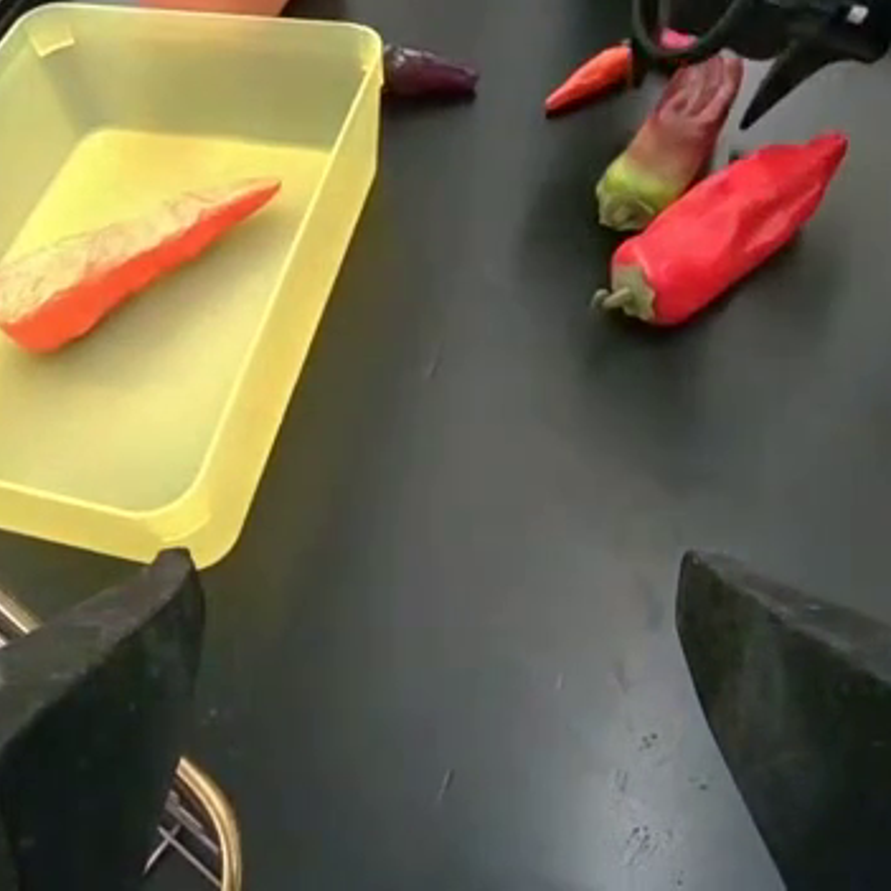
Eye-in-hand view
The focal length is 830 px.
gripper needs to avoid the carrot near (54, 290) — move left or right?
right
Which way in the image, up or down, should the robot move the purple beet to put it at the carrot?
down
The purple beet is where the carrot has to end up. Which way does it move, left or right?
right
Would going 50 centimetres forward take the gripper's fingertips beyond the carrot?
yes
